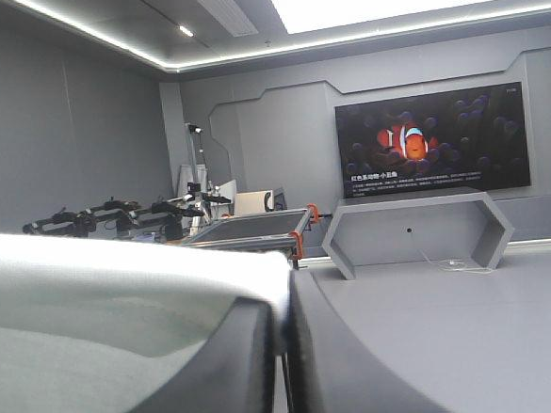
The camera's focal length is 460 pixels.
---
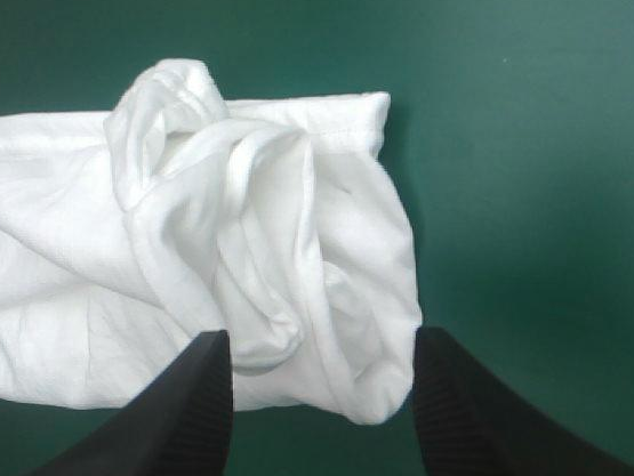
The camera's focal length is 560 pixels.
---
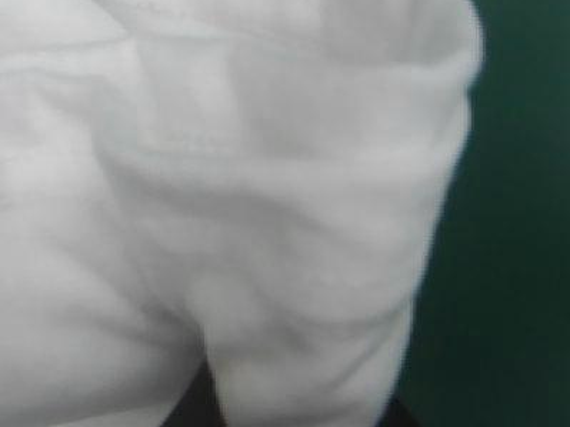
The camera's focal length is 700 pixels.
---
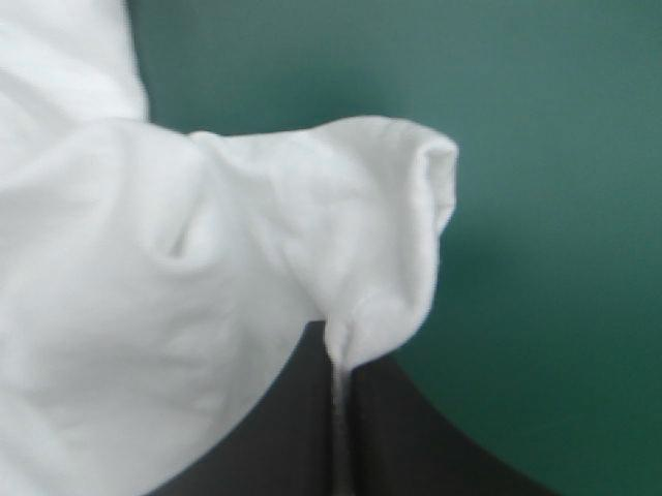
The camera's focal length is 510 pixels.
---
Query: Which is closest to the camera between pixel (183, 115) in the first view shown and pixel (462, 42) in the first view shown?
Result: Pixel (462, 42) in the first view shown
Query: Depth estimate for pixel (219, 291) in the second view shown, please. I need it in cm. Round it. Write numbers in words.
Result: Eighteen centimetres
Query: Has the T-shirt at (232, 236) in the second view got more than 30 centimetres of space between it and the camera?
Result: No
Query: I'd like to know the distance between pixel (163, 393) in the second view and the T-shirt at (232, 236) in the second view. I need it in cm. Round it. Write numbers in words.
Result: Nine centimetres
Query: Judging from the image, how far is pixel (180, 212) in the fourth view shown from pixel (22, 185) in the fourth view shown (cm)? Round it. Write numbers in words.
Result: Four centimetres
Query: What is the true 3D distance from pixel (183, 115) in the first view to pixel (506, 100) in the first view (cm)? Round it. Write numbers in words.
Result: One hundred eight centimetres
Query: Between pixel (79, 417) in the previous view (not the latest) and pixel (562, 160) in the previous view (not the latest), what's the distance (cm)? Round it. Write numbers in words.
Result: Nine centimetres
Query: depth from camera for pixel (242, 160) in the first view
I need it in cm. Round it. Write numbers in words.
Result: One hundred sixty-six centimetres
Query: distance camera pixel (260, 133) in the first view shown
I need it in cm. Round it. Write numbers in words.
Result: One hundred sixty-four centimetres
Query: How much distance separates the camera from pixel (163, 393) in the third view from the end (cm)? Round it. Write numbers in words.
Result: Nine centimetres
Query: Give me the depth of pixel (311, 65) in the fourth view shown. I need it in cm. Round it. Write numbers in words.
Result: Thirteen centimetres
